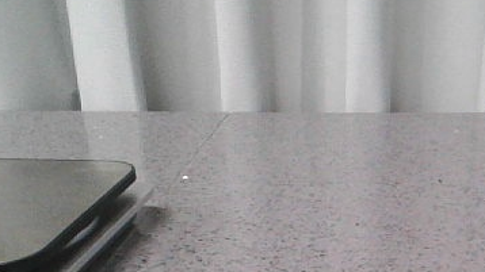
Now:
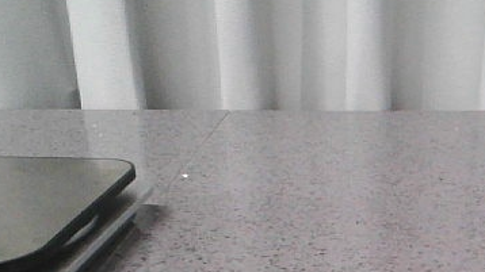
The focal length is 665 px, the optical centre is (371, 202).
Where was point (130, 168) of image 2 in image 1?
[131, 170]
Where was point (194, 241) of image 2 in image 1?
[194, 243]
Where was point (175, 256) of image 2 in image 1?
[175, 258]
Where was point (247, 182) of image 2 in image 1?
[247, 183]
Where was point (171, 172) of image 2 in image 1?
[171, 174]
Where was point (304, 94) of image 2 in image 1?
[303, 95]
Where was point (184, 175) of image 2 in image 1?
[184, 176]
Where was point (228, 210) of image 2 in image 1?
[228, 212]
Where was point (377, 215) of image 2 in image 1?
[376, 217]
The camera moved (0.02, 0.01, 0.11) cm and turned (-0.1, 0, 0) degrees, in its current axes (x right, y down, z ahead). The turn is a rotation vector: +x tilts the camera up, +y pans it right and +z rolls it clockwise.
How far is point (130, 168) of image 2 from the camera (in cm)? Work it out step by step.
Same point in image 1: (131, 170)
Lens distortion: small
Without the rotation = (131, 170) rotated by (0.1, 0, 0) degrees = (131, 169)
Parallax in x = 131 - 130 = 1 px, too small to triangulate
Estimated depth ≈ 40.4 cm
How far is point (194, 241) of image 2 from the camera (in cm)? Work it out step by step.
Same point in image 1: (194, 243)
Lens distortion: small
Without the rotation = (194, 243) rotated by (0.1, 0, 0) degrees = (194, 242)
Parallax in y = 242 - 241 = 1 px, too small to triangulate
Estimated depth ≈ 39.3 cm
